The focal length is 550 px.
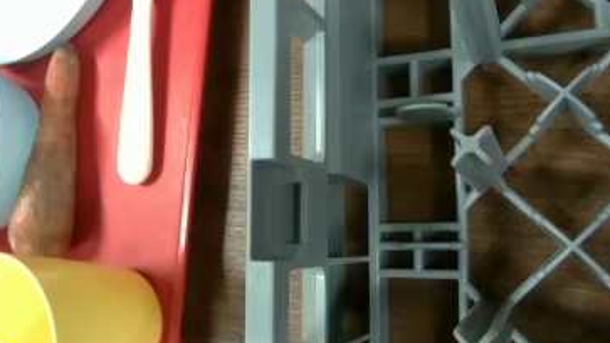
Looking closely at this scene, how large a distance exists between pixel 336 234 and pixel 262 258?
0.170 ft

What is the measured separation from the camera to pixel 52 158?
0.299 meters

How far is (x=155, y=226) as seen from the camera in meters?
0.289

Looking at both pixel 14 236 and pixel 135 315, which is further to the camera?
pixel 14 236

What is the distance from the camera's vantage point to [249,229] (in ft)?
0.518

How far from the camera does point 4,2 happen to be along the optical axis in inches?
14.08

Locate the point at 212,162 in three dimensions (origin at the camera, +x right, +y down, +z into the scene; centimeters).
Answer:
(-4.9, -0.5, 28.4)

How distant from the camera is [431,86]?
23.5 centimetres

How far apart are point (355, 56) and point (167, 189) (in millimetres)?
129

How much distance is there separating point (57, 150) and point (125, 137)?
4.1 centimetres

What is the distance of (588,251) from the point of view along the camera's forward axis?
211 millimetres

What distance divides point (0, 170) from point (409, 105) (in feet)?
0.714

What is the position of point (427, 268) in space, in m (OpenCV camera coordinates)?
(0.050, 0.039, 0.223)

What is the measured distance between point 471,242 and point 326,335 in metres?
0.078

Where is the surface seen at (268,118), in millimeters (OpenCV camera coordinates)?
(-11, -15, 160)

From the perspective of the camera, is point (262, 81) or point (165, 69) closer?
point (262, 81)

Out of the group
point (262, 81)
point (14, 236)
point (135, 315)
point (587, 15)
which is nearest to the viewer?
point (262, 81)

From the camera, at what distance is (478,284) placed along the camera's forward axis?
0.733 ft

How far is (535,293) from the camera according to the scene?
0.708 feet

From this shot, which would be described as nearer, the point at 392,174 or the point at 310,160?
the point at 310,160

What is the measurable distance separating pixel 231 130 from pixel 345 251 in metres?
0.097

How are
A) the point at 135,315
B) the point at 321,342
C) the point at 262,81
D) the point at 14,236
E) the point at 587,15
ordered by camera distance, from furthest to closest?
the point at 14,236, the point at 135,315, the point at 587,15, the point at 321,342, the point at 262,81

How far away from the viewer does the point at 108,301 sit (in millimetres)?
243
